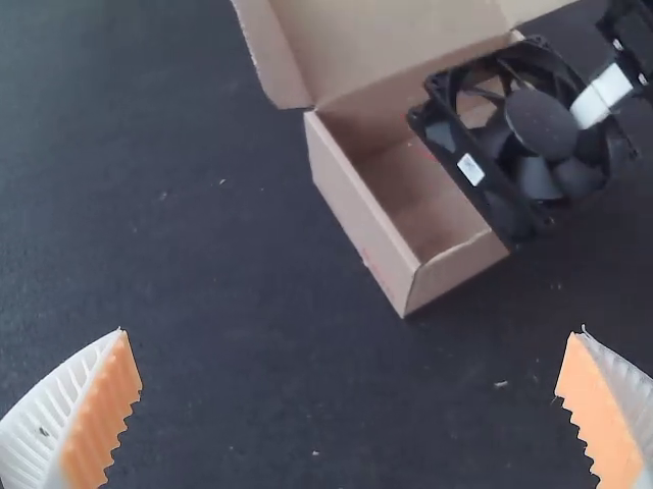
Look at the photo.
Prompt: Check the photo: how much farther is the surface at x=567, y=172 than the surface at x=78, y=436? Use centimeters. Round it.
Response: about 18 cm

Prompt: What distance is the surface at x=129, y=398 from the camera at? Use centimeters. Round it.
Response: about 12 cm

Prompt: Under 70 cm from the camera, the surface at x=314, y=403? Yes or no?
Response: yes

